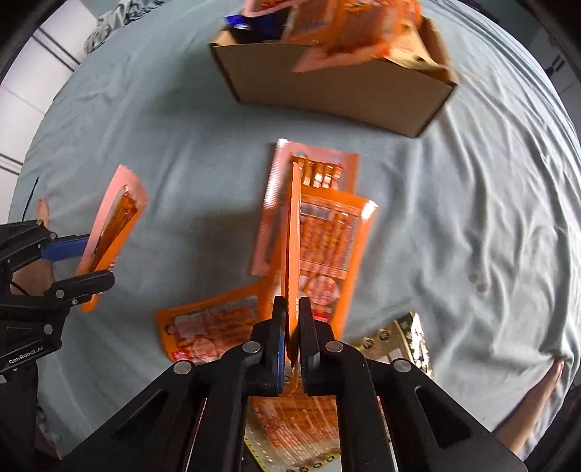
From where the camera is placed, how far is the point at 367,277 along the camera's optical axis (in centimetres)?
15.5

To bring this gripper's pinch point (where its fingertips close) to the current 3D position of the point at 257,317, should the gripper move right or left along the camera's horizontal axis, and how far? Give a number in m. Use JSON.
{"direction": "left", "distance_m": 0.025}

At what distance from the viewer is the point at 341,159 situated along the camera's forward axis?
16.4 cm

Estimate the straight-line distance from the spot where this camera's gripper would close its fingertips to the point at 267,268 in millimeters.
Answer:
42

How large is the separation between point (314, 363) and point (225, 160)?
0.541 ft

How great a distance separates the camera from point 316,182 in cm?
16.0

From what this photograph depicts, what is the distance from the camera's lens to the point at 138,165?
0.602 ft

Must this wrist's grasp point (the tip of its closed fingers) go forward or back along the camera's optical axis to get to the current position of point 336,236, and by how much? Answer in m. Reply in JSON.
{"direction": "forward", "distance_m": 0.022}

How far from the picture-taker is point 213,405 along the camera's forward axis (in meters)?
0.05

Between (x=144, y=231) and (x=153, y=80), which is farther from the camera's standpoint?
(x=153, y=80)

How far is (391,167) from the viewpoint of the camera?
0.523 feet

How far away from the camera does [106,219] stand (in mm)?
125

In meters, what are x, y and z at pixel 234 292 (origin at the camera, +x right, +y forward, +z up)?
(-0.042, 0.162, -0.034)

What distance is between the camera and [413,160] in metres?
0.16

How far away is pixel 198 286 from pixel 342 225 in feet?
0.39

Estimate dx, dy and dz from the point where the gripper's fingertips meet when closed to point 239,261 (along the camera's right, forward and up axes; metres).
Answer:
(-0.039, 0.035, 0.026)

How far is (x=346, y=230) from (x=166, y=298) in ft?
0.51

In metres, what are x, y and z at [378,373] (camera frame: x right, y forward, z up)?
(0.032, 0.067, -0.046)

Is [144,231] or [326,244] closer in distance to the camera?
[326,244]

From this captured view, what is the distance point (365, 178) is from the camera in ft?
0.53

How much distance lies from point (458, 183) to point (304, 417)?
0.23 meters

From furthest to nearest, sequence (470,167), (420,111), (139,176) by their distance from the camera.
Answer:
(139,176) > (470,167) > (420,111)

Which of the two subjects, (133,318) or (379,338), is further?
(133,318)

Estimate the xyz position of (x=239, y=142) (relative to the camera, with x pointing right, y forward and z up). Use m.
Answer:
(-0.043, 0.174, 0.089)

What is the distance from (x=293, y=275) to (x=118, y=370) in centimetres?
23.3

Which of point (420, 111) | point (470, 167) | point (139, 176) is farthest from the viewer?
point (139, 176)

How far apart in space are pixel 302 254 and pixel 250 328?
0.07 metres
